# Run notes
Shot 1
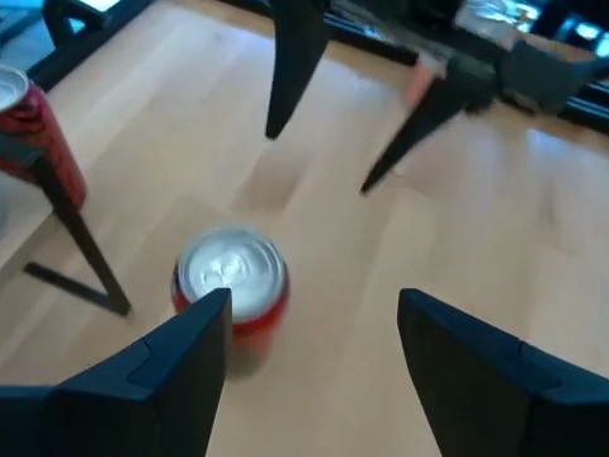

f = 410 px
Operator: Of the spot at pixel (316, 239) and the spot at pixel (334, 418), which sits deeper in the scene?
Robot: the spot at pixel (316, 239)
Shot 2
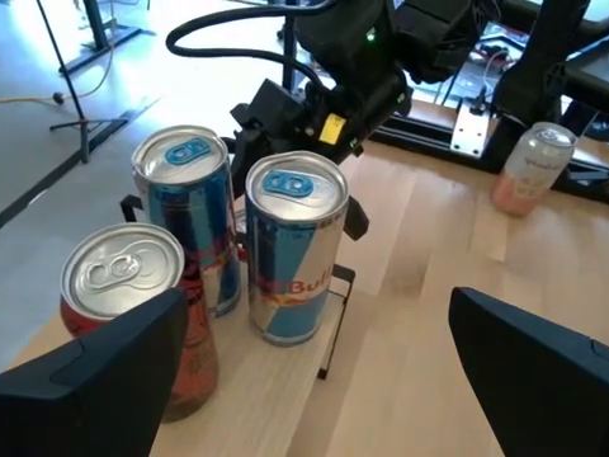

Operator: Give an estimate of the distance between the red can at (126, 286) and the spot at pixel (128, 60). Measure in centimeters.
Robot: about 297.7 cm
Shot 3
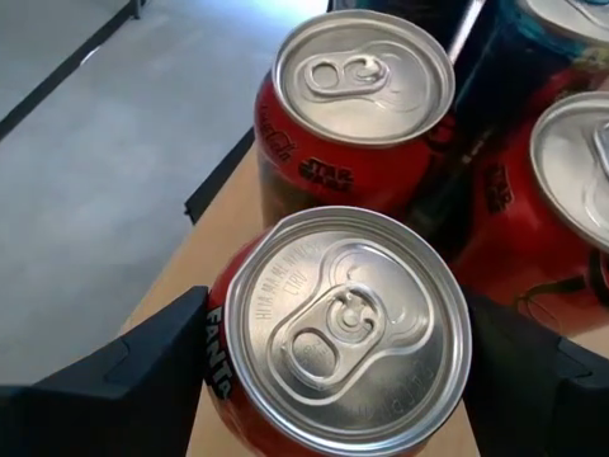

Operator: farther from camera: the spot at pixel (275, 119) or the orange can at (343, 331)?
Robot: the spot at pixel (275, 119)
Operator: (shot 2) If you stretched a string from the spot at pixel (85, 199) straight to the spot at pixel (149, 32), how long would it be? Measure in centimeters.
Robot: about 182.4 cm
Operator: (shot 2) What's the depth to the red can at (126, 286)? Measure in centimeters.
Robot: about 17.3 cm
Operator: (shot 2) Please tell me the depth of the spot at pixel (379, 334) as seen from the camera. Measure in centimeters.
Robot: about 47.2 cm
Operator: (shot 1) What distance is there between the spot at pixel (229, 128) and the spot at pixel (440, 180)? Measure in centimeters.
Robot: about 23.1 cm
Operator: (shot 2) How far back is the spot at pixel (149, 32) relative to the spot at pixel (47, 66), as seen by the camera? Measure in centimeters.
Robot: about 44.0 cm
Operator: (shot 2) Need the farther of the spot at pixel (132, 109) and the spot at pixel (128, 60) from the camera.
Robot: the spot at pixel (128, 60)
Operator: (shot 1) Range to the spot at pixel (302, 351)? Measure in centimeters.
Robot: about 32.1 cm
